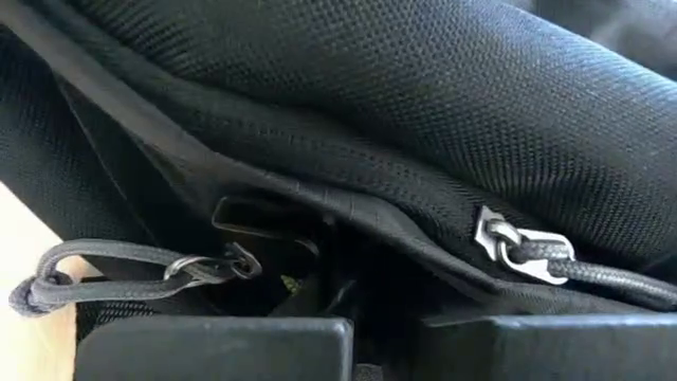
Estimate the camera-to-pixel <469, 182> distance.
around 0.075 meters
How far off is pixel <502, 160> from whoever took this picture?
around 0.070 meters
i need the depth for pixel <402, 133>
around 0.070 meters
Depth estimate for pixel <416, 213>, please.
around 0.075 meters
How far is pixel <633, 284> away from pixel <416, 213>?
around 0.051 meters
